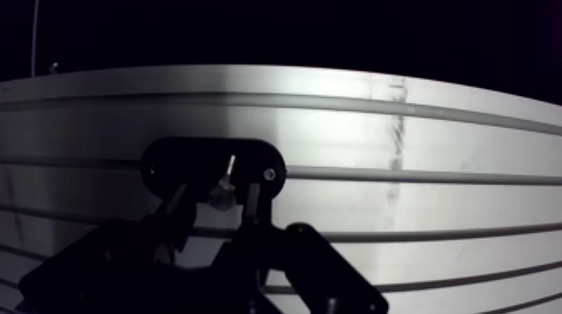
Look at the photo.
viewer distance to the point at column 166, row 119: 21.9cm
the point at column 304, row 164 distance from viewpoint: 22.6cm
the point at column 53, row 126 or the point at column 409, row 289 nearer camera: the point at column 53, row 126
